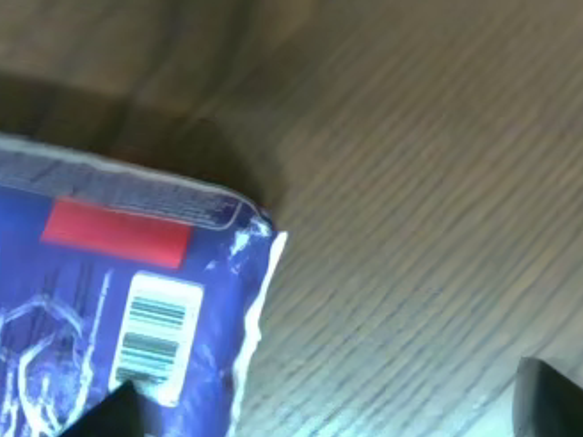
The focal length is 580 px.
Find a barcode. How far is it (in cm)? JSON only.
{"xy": [164, 299], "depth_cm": 14.9}
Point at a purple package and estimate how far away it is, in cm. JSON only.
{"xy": [31, 272], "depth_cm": 14.8}
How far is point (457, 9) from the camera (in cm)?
20.5
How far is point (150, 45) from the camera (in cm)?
20.4
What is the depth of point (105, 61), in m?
0.204
